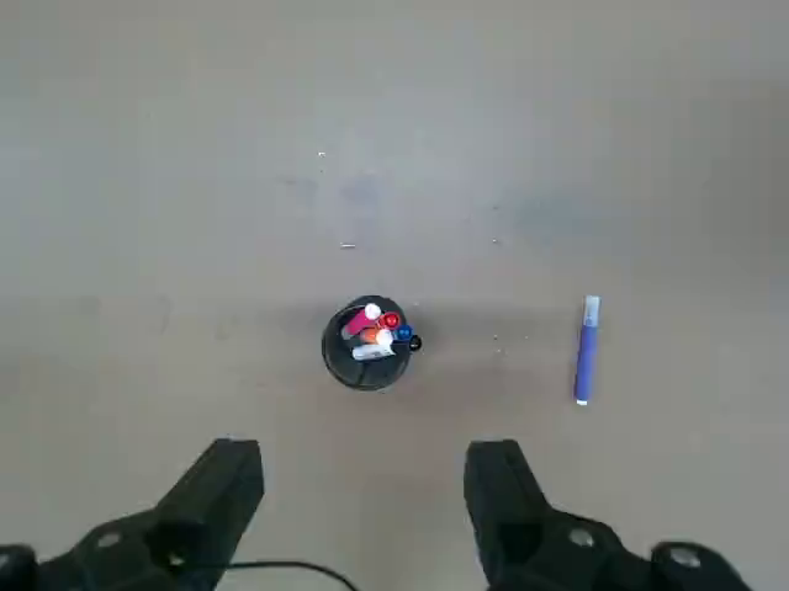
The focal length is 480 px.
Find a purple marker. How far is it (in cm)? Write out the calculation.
Position in the image: (587, 347)
Edge pixels: (582, 405), (592, 296)
Span in pixels = √((592 − 582)² + (405 − 296)²) = 109 px
Physical span ≈ 13.4 cm
Distance = focal length × physical span ÷ span in pixels = 480 × 13.4 ÷ 109 = 59.0 cm
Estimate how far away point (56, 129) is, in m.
0.546
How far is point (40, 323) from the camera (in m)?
0.579
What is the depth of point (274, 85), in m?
0.536
